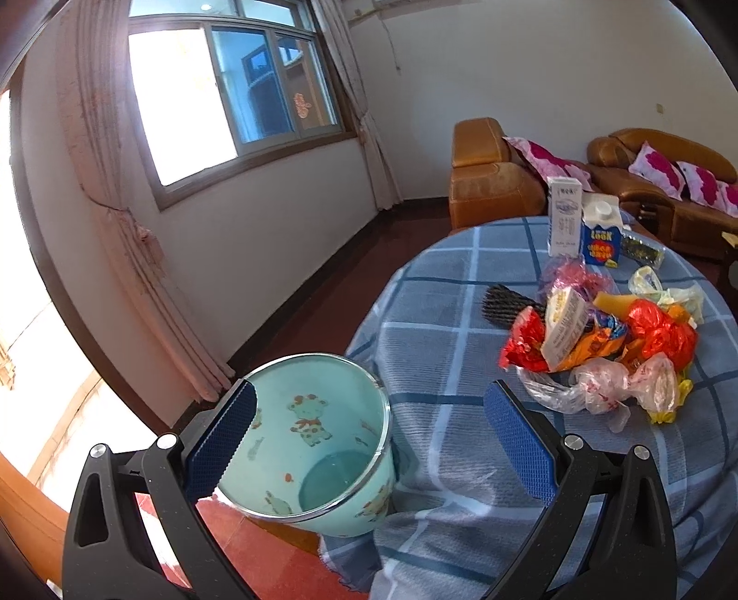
camera-to-point (216, 184) distance (cm) = 110.3
point (429, 122) camera distance (cm) = 213.5
point (281, 527) depth (cm) = 35.0
Euclidean distance point (168, 438) to point (429, 122) (cm) = 271.8
point (344, 326) camera distance (cm) = 147.8
point (168, 438) distance to camera (cm) = 6.1
